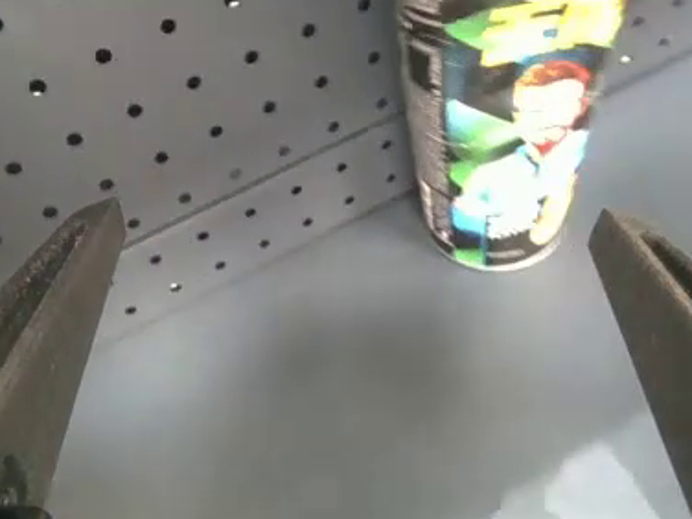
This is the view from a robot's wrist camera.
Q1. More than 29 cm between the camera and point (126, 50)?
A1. No.

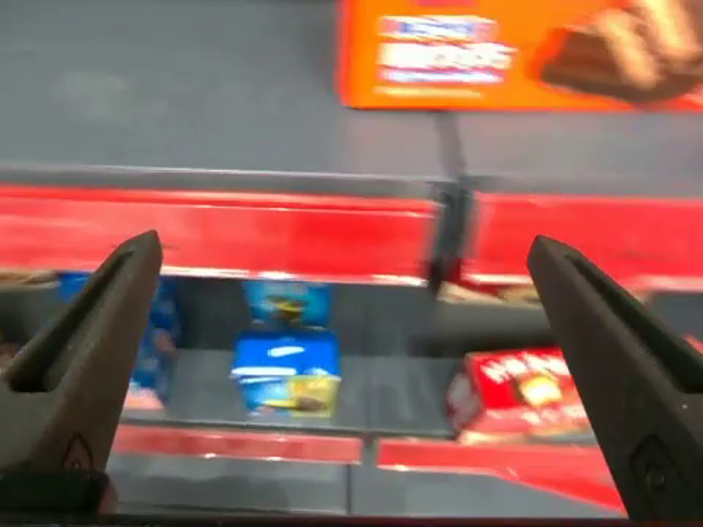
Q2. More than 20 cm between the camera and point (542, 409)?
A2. Yes.

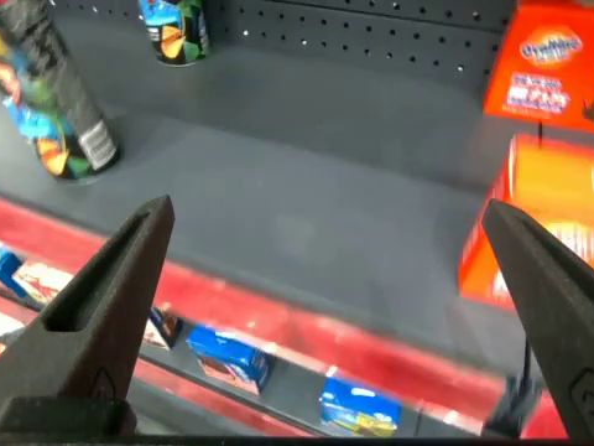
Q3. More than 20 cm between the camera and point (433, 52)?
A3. Yes.

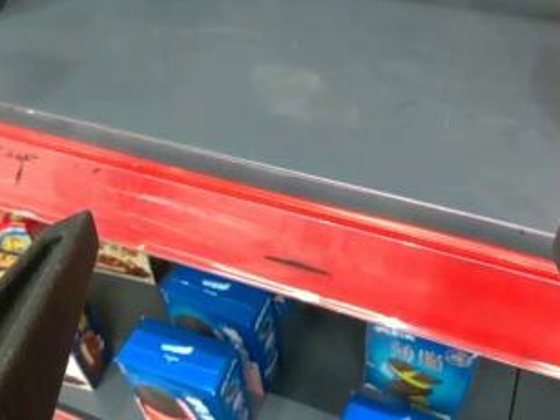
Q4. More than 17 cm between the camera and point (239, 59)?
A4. Yes.

